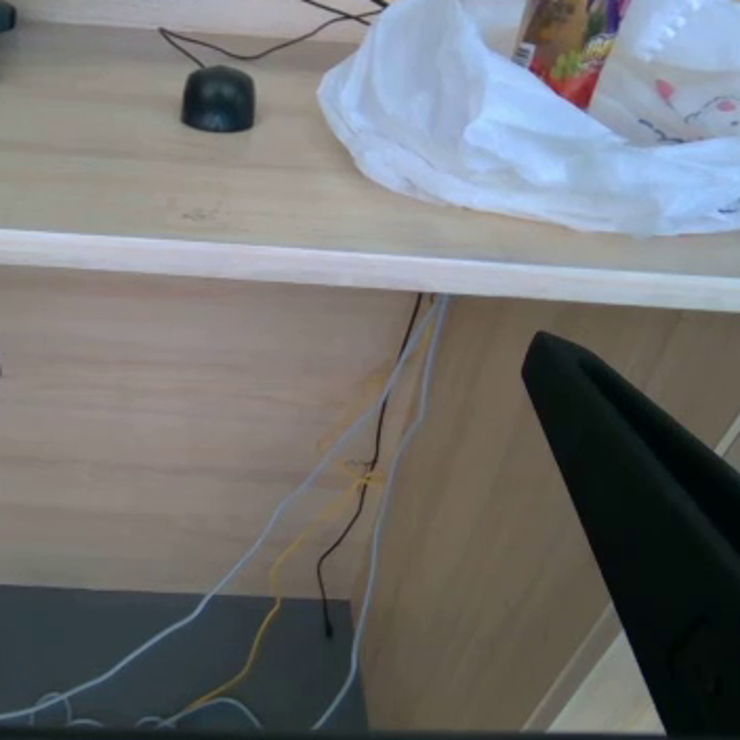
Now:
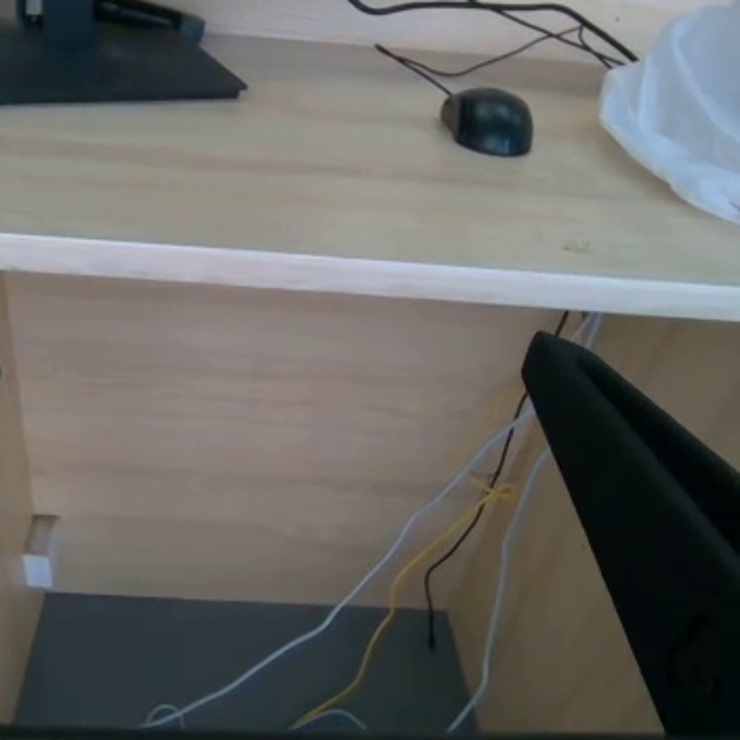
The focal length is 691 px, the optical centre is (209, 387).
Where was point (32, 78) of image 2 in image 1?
out of view
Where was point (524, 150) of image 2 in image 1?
[246, 126]
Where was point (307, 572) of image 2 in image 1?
[201, 561]
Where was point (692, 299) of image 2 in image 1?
[291, 263]
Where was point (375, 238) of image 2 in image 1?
out of view
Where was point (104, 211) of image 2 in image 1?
out of view
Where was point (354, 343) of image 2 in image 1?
[212, 330]
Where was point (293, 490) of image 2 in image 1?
[174, 478]
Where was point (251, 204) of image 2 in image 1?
out of view
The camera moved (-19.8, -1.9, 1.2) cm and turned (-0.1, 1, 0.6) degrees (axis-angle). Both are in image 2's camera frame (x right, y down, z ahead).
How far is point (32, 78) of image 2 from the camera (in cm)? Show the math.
Match in image 1: out of view, so can't triangulate
Depth ≈ 48.1 cm
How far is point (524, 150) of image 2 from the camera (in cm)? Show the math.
Match in image 1: (246, 126)
Lens distortion: small
Without the rotation = (246, 126) rotated by (0.1, -1, -0.6) degrees = (231, 125)
Disparity in x = 231 - 524 = -293 px
Pixels from centre = 231 - 209 = 22 px
Depth = (focal length * move right - pixels from centre * move ahead) / disparity = (691 * (-19.8) - 22 * 1.2) / (-293) = (-13681.8 - 26.4) / (-293) = -13708.2 / (-293) = 46.8 cm
